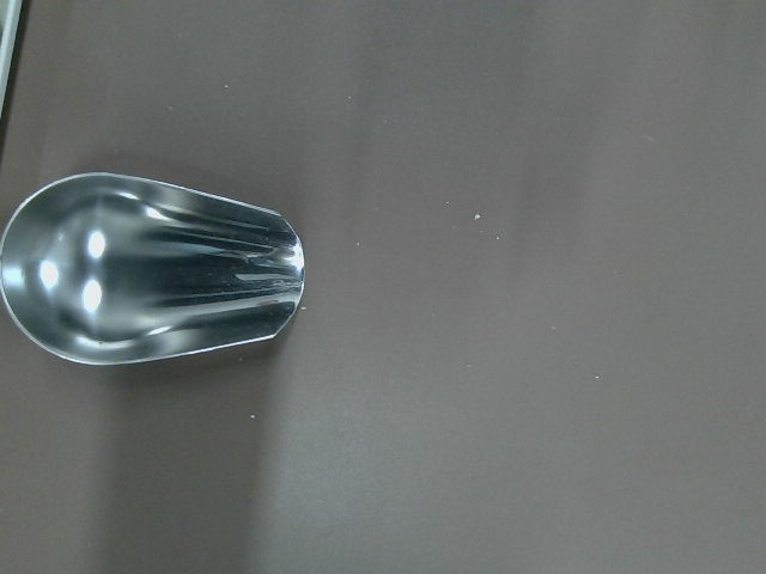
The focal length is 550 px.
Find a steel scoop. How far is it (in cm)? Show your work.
Location: (128, 269)
Edge pixels: (152, 181), (152, 359)
Size in pixels = 359 - 181 = 178 px
Real size ≈ 9.6 cm
Distance = focal length * real size / size in pixels = 550 * 9.6 / 178 = 29.7 cm
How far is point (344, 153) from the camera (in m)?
0.317
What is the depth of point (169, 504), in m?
0.333
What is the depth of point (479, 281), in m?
0.326
